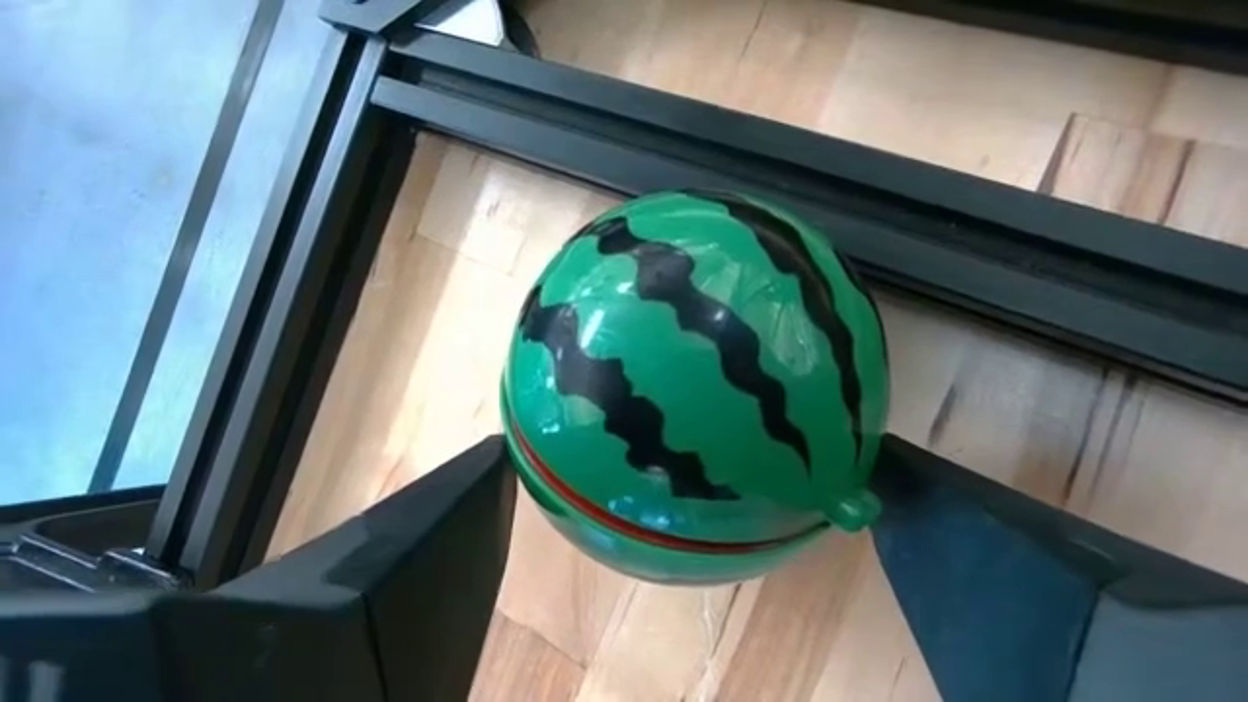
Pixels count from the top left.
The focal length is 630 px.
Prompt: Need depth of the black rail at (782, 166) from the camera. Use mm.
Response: In camera coordinates, the black rail at (782, 166) has a depth of 120 mm.

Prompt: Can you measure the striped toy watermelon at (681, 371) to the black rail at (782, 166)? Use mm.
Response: The direct distance between the striped toy watermelon at (681, 371) and the black rail at (782, 166) works out to 60 mm.

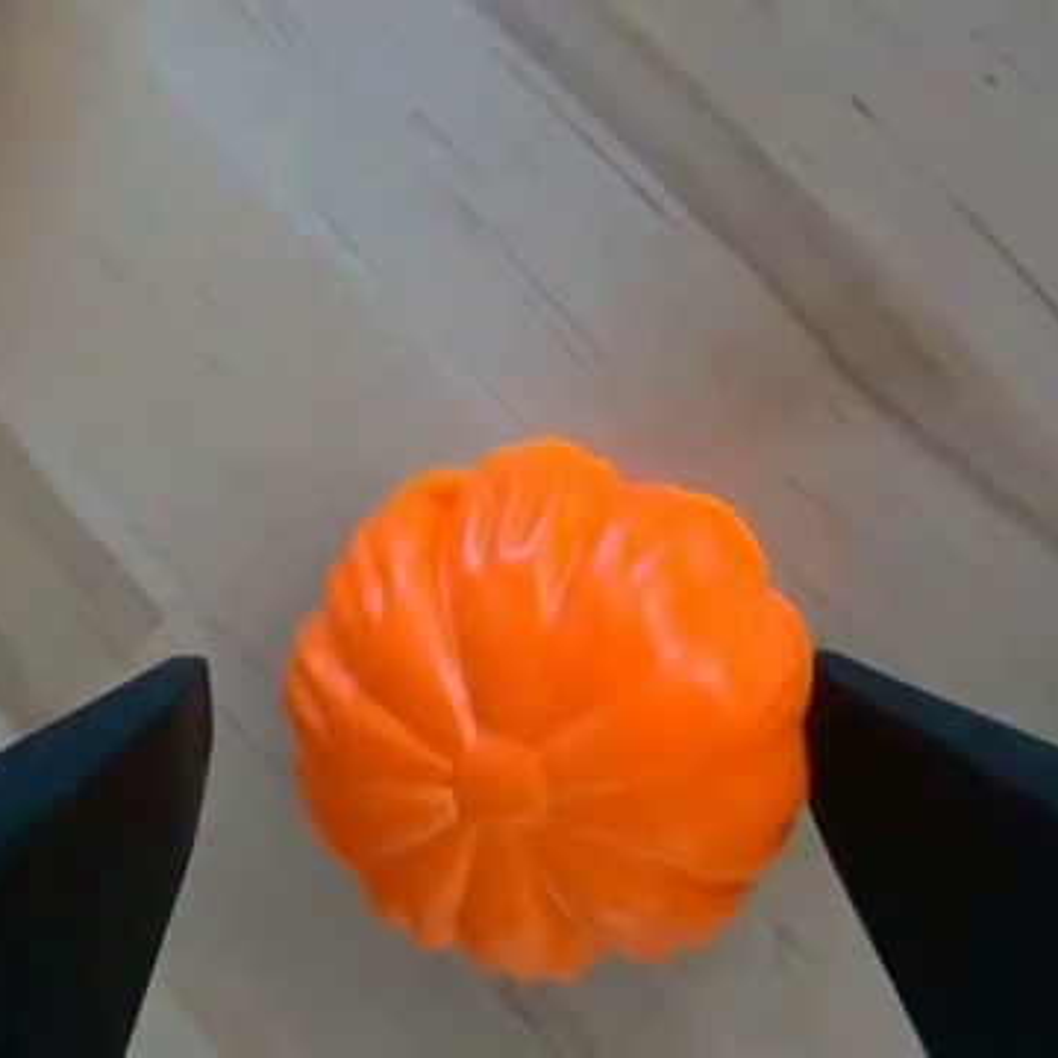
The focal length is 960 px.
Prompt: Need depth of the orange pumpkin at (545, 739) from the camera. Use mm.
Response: In camera coordinates, the orange pumpkin at (545, 739) has a depth of 86 mm.

